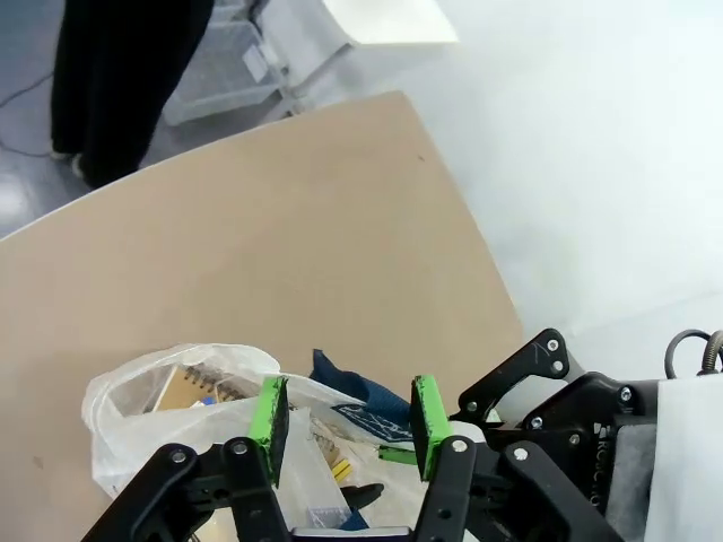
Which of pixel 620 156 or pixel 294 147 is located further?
pixel 620 156

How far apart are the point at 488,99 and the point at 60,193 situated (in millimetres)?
1408

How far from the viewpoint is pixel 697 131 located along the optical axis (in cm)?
83.7

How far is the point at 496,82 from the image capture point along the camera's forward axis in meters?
1.149

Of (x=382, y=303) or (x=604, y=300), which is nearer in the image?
(x=382, y=303)

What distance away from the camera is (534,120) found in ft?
3.737

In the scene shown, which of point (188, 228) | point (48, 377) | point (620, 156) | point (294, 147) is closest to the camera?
point (48, 377)

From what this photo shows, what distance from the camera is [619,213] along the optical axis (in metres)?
1.115

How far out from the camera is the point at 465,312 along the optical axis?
72.5 cm

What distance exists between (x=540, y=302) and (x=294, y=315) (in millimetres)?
1221

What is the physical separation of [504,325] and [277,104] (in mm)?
1397

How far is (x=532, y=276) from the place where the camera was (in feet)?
4.627

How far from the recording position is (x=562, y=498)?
0.257ft

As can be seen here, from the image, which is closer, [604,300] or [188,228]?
[188,228]

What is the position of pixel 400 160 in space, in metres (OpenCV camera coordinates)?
(0.069, -0.204, 0.702)

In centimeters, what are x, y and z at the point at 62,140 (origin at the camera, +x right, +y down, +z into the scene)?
(-85.6, -39.0, 91.2)

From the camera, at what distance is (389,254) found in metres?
0.619

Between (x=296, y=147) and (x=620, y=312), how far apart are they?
1270mm

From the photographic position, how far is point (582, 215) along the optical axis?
1.195m

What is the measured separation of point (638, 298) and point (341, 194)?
3.831 ft

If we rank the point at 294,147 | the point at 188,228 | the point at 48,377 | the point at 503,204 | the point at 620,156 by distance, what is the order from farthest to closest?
the point at 503,204 > the point at 620,156 > the point at 294,147 > the point at 188,228 > the point at 48,377

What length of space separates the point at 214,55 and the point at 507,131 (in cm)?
116.5

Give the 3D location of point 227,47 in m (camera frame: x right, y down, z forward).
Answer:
(-0.559, -0.956, 1.471)
